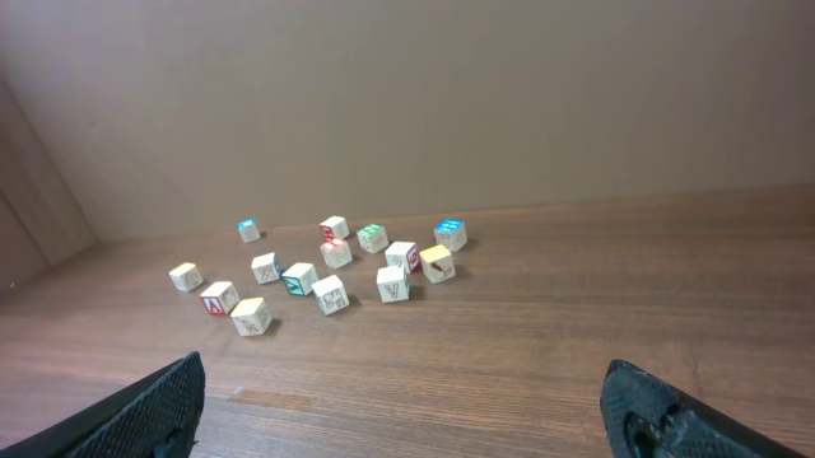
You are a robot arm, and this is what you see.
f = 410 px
- hmm, the small wooden cube at column 250, row 313... left of my hand or right?
- Left, that's it.
- How far back from the lens is the small wooden cube at column 250, row 313 (centimeters)?
- Its depth is about 45.0 cm.
